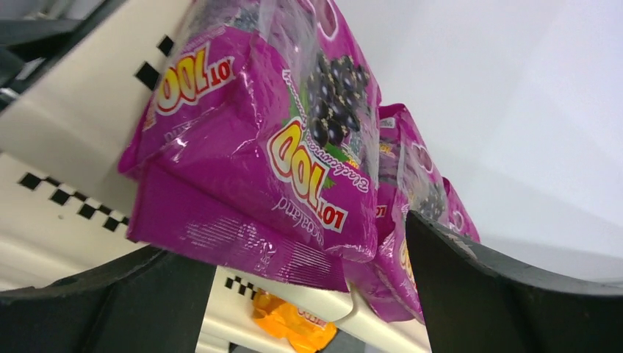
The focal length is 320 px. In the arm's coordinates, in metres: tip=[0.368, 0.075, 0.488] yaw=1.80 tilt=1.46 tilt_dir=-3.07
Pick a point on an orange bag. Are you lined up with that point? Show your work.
Orange bag: at (294, 323)
Where the gripper would land if lowered straight down: (312, 217)
Offset right in the image ≈ 0.240 m, ignoring height (the point only appears left of the landing spot because of the viewpoint)
Offset up in the image ≈ -0.025 m
Image right, in the arm's axes = (cos(yaw), sin(yaw)) = (cos(1.80), sin(1.80)) = (-0.227, 0.974)
Image up, in the arm's axes = (-sin(yaw), cos(yaw)) = (-0.974, -0.227)
Move = offset right × image right + offset up × image up = 0.240 × (-0.227, 0.974) + (-0.025) × (-0.974, -0.227) = (-0.030, 0.239) m
New position = tip + move = (0.368, 0.075) + (-0.030, 0.239) = (0.338, 0.314) m
Length of the move = √((-0.030)² + 0.239²) = 0.241 m
Lined up (within 0.02 m)? 0.241 ≥ 0.02, so no
